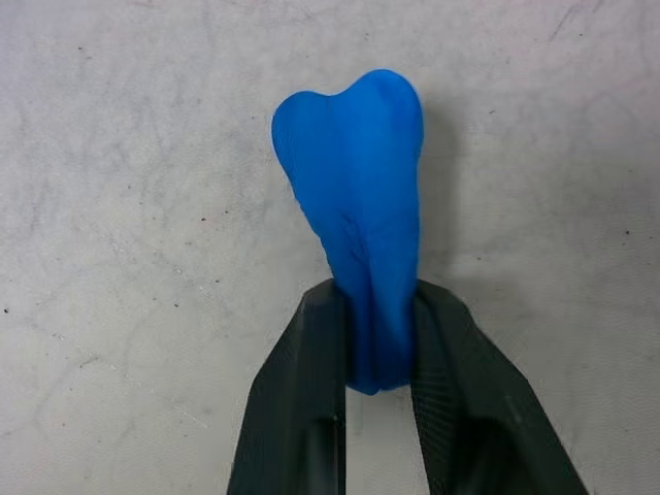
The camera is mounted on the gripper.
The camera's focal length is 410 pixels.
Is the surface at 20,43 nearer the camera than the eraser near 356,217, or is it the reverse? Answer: The eraser near 356,217.
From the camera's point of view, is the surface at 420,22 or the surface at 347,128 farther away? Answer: The surface at 420,22.
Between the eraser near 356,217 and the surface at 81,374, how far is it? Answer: 9.3 cm.
